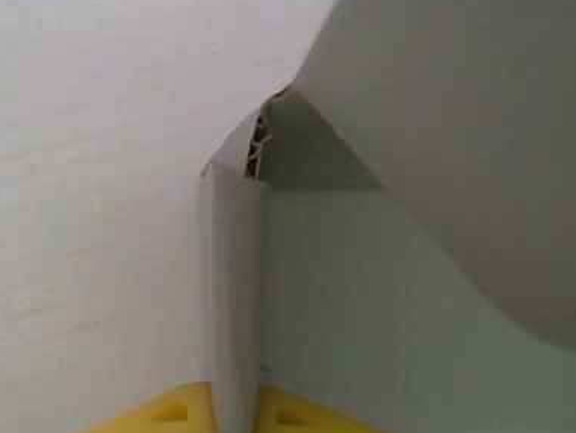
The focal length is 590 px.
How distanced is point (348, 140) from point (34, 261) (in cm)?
6.2

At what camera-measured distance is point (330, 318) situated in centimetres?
11.0

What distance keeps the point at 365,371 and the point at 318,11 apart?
70 millimetres

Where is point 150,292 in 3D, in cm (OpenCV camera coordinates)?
(-2.5, 1.4, 10.7)

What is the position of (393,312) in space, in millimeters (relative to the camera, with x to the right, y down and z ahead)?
(19, 18, 115)

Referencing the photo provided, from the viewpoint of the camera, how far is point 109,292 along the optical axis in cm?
10.5

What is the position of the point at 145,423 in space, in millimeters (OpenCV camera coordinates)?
(-19, 27, 77)

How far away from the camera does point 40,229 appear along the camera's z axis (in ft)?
0.333

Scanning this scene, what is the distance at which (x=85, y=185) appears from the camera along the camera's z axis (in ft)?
0.342

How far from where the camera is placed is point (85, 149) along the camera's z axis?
10.5 centimetres

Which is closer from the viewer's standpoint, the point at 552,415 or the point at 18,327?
the point at 18,327

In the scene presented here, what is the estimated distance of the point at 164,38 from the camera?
110 millimetres

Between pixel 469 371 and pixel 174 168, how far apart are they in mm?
67

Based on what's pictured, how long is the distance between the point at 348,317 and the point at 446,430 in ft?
0.092

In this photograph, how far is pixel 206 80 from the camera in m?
0.112

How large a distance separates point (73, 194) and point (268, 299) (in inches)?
1.57

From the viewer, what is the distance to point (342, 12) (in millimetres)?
119

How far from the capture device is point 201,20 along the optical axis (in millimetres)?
113
